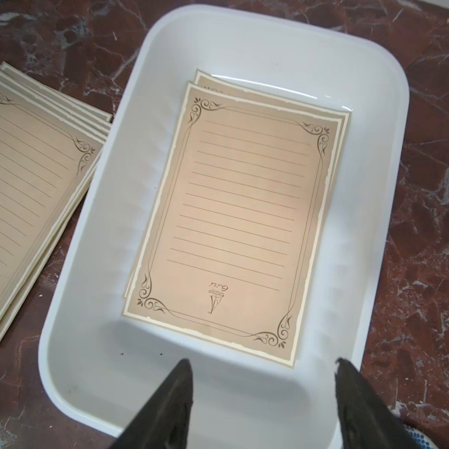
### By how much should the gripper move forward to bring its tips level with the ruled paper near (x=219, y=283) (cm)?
around 15.3 centimeters

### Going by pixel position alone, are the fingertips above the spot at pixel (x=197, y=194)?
no

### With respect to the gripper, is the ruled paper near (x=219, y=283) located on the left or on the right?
left

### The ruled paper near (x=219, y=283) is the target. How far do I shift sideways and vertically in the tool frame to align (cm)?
left 4.8 centimeters and down 8.4 centimeters

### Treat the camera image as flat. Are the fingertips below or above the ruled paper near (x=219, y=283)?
below

